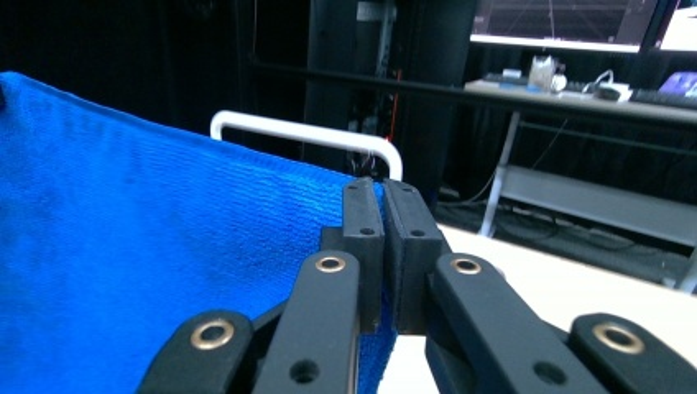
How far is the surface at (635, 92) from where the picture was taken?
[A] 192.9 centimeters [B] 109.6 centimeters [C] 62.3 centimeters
[B] 109.6 centimeters
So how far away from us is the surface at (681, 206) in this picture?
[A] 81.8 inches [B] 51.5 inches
[B] 51.5 inches
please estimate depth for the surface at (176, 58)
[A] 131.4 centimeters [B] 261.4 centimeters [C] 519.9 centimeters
[A] 131.4 centimeters
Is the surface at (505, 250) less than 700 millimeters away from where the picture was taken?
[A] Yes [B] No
[A] Yes
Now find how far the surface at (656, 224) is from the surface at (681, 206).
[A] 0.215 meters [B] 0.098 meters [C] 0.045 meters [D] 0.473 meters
[B] 0.098 meters
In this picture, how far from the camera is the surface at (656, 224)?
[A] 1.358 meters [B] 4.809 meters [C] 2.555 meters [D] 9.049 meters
[A] 1.358 meters
